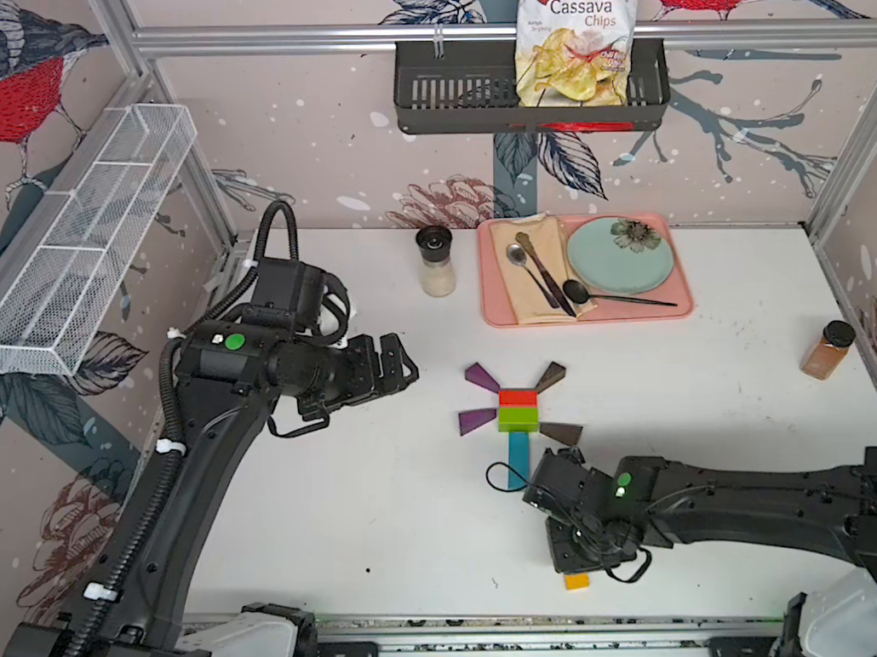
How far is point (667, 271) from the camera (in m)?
1.138
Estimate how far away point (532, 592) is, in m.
0.819
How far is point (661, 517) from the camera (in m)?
0.567
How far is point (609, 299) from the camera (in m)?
1.119
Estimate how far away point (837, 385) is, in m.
0.998
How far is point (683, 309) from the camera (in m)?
1.104
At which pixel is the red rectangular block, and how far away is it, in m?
(507, 398), 0.966 m
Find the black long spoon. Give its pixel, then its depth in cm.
(575, 290), 110.8 cm
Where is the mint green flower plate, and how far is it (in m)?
(604, 255), 1.174 m
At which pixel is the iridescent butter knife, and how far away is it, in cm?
(565, 305), 110.6 cm
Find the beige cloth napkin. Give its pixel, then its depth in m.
(529, 303), 1.106 m
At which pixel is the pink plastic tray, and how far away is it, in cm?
(555, 270), 115.3 cm
